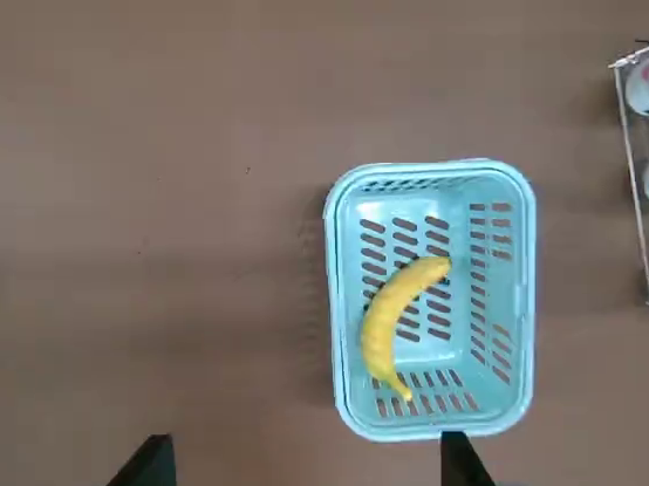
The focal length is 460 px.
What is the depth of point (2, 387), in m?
0.60
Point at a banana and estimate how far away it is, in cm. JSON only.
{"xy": [424, 272], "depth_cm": 56.7}
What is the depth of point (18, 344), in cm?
58.9
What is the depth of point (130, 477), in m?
0.11
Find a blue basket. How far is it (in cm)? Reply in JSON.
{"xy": [464, 336], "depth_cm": 59.3}
